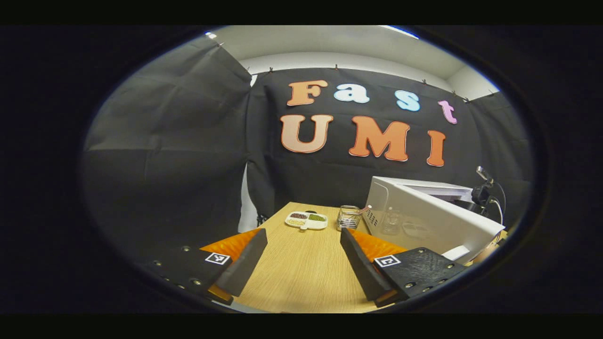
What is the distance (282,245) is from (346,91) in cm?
101.5

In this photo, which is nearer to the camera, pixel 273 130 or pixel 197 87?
pixel 197 87

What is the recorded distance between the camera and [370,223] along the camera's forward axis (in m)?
0.54

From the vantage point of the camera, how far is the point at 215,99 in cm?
66.0

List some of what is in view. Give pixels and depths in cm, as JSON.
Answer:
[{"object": "plate", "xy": [306, 220], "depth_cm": 60.0}, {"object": "square black-and-white marker", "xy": [387, 260], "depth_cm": 6.7}]

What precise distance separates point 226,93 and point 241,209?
2.991ft

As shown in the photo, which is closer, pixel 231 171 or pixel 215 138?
pixel 215 138

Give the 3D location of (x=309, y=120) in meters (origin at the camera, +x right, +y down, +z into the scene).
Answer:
(0.051, -0.361, 0.869)

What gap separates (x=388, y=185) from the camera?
0.44m

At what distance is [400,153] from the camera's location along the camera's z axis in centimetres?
75.7

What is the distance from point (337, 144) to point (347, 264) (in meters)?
0.70

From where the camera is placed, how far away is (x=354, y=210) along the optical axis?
0.57m

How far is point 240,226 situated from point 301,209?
58.9 centimetres

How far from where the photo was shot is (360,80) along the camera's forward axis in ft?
2.65

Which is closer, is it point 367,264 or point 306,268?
point 367,264

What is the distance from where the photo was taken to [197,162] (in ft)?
1.94

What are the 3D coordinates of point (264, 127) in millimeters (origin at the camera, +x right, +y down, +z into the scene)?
(-261, -355, 992)

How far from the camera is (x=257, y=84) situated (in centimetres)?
97.1
